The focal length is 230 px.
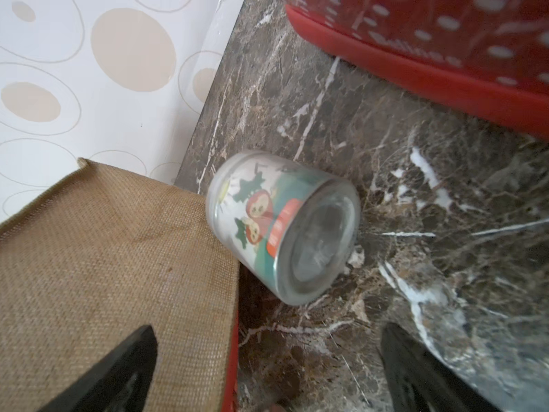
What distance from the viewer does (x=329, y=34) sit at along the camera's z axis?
0.494ft

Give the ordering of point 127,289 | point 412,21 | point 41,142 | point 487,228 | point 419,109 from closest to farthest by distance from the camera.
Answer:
point 412,21 < point 487,228 < point 419,109 < point 127,289 < point 41,142

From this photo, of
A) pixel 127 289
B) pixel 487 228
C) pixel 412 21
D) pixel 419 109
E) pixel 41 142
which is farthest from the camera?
pixel 41 142

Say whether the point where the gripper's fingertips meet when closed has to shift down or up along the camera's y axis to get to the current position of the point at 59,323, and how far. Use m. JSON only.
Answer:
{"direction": "down", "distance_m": 0.020}

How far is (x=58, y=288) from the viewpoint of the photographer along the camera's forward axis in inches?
6.06

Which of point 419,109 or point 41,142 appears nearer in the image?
point 419,109

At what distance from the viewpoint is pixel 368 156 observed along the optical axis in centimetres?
17.0

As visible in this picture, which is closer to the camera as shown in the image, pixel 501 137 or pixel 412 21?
pixel 412 21

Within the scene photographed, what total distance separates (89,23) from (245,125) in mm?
228

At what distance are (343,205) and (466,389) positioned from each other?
0.305ft

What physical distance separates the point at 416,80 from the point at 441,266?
9.8 centimetres

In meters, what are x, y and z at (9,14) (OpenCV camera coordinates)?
(-0.294, -0.197, 0.245)

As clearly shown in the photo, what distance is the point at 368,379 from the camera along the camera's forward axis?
0.17m

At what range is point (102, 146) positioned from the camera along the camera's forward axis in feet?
1.32

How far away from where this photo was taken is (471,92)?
0.329ft

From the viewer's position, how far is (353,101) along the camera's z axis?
0.18m

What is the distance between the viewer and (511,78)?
8.1 cm

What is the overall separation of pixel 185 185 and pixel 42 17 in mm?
259

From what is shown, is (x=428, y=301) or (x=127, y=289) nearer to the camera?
(x=428, y=301)

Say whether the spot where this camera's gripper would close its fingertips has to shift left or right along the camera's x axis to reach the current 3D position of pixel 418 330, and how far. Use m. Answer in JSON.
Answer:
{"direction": "right", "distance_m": 0.091}

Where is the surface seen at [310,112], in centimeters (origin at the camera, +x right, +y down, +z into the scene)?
(3.3, -7.8, 20.8)

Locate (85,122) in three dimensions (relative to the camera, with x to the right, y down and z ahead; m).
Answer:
(-0.305, -0.125, 0.362)

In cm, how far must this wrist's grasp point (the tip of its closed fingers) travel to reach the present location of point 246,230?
5.6

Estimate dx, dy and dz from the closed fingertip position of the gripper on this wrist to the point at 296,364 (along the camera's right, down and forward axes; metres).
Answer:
(0.023, 0.090, 0.125)

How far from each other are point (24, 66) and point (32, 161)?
6.10 inches

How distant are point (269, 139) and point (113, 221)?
0.549 ft

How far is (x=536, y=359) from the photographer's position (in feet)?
0.36
